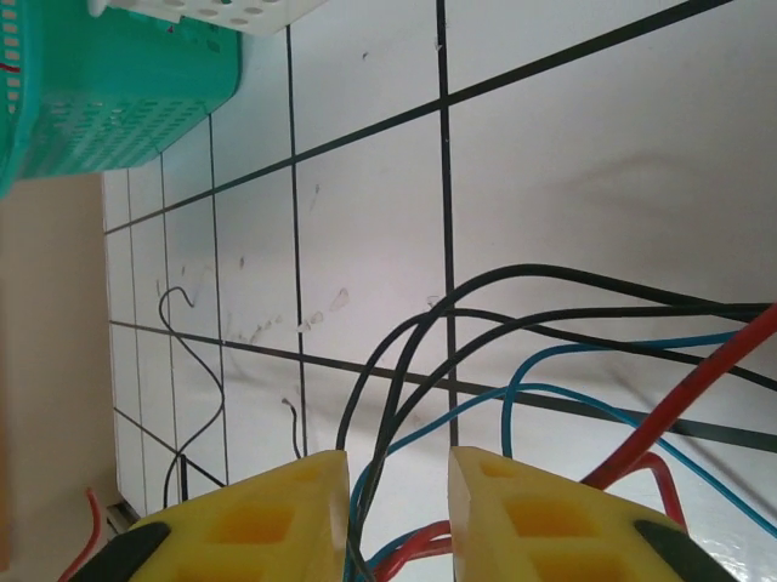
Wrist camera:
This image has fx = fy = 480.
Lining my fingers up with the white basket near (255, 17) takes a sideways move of seven centimetres left.
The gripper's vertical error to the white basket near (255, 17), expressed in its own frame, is nine centimetres up.
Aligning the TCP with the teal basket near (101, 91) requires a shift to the left.
